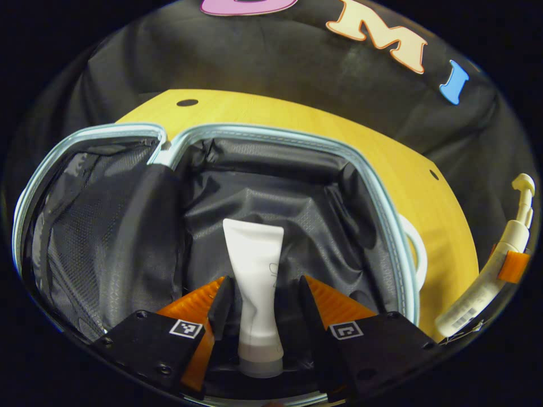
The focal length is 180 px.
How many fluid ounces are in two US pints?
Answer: There are 32 US fluid ounces in two US pints.
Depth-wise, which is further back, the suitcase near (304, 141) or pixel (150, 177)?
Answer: The suitcase near (304, 141), it's more distant.
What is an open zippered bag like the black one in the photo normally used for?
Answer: It is normally used for storing and carrying belongings.
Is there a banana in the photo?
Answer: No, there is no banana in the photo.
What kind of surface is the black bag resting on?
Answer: A yellow, wood-like surface
